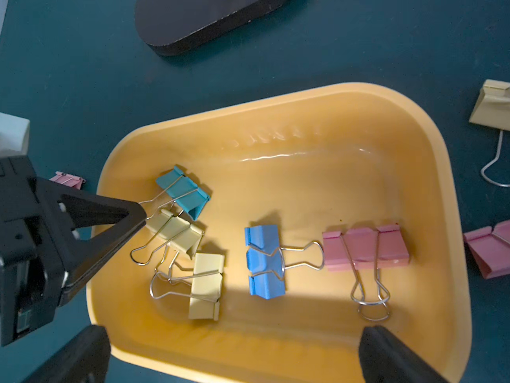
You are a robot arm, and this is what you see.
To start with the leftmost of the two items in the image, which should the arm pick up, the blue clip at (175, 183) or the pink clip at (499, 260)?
the blue clip
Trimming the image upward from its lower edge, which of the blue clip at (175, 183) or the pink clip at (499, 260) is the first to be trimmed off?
the pink clip
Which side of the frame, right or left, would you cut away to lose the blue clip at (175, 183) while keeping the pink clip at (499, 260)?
left
